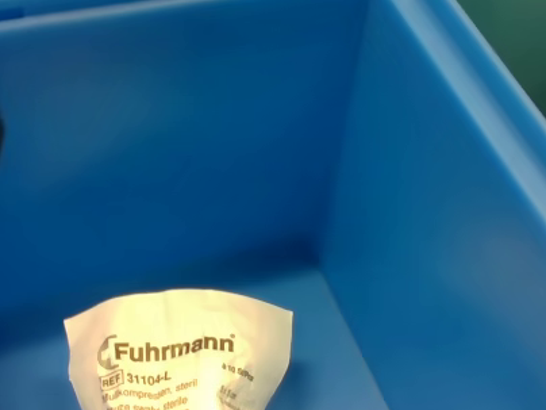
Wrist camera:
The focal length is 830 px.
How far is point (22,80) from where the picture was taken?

Roughly 201 mm from the viewpoint.

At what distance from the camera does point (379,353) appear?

That's 268 mm.

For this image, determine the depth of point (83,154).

The camera is 229 mm from point (83,154).

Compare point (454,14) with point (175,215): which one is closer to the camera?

The closer one is point (454,14).

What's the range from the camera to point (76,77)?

Roughly 207 mm from the viewpoint.

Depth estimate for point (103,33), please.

Approximately 200 mm.

